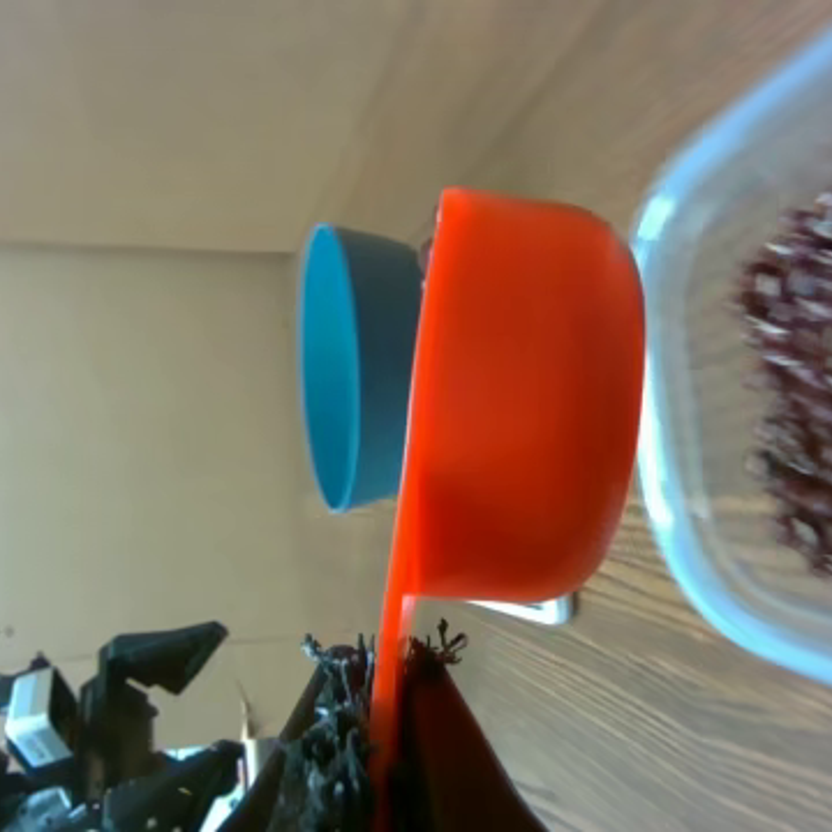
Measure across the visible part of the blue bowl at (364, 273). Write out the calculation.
Physical size ≈ 16.5 cm
Edge pixels: (335, 511), (367, 233)
Apparent size = √((367 − 335)² + (511 − 233)²) = 280 px
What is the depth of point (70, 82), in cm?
66.1
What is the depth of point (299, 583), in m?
1.198
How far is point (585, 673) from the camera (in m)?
0.369
